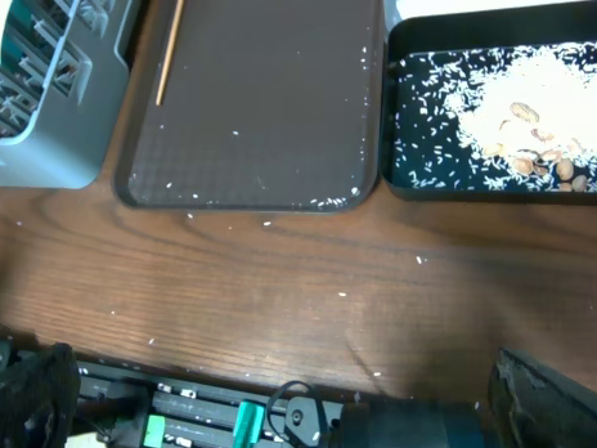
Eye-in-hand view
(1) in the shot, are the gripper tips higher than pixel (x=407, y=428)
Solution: yes
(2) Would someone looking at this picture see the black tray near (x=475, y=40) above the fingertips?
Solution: yes
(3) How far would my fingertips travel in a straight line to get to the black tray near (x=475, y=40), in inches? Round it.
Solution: 17 inches
